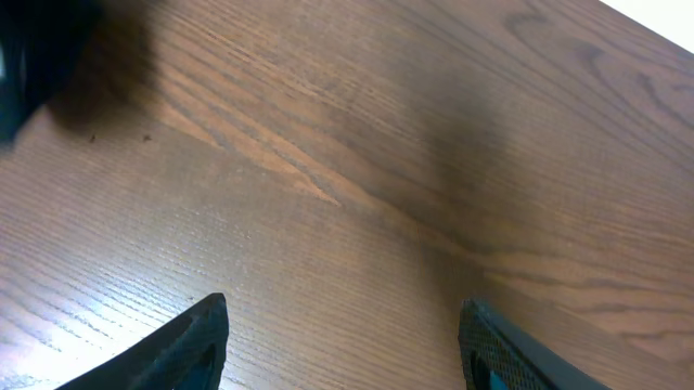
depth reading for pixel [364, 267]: 11.3 in
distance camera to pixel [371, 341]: 10.9 in
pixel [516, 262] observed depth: 12.4 in
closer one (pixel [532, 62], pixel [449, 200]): pixel [449, 200]
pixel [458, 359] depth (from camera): 11.3 in
